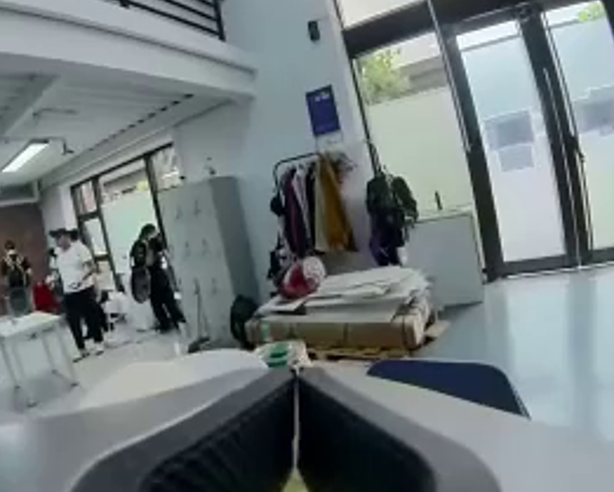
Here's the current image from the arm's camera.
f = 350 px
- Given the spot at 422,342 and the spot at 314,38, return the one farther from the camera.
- The spot at 314,38
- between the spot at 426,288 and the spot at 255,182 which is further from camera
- The spot at 255,182
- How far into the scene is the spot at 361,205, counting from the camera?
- Approximately 3.04 metres
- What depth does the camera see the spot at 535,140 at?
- Approximately 2.74 metres
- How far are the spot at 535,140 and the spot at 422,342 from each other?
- Approximately 2.05 metres
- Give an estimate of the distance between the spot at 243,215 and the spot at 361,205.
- Approximately 1.51 metres
